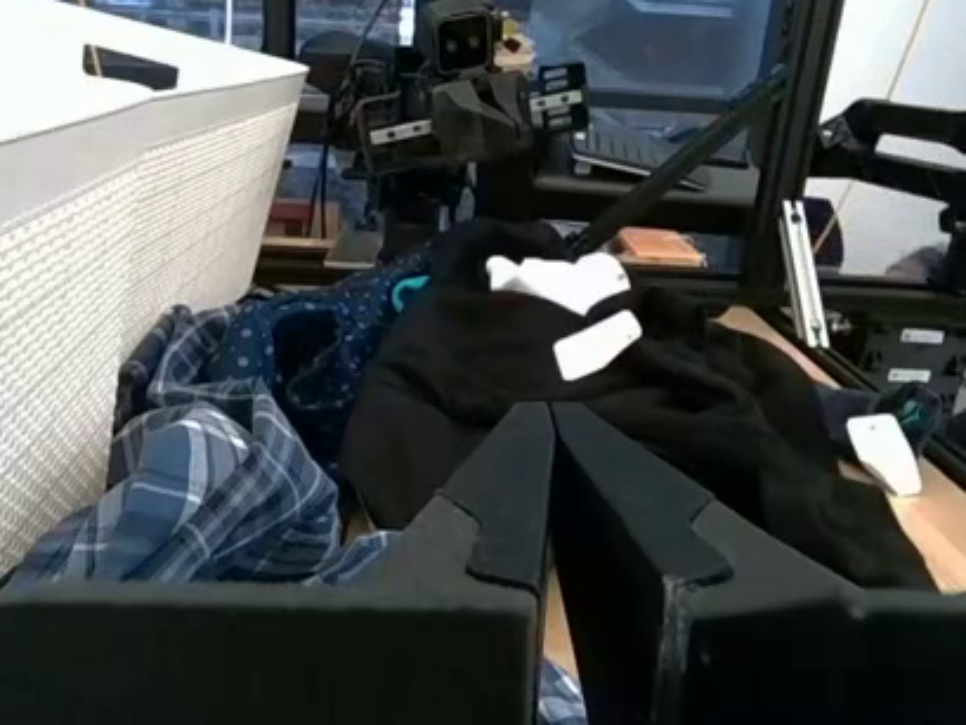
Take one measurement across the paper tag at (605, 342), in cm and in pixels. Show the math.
Actual span: about 5.4 cm
Edges: (559, 365), (638, 327)
Apparent span = sqrt((638 - 559)^2 + (365 - 327)^2) = 88 px
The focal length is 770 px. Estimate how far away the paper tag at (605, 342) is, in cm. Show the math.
Distance from the camera = focal length * actual span / apparent span = 770 * 5.4 / 88 = 47.2 cm
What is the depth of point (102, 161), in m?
0.259
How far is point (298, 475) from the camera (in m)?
0.261
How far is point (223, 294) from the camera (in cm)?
57.3
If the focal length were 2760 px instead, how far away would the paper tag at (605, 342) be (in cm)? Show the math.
Distance from the camera = focal length * actual span / apparent span = 2760 * 5.4 / 88 = 169.4 cm
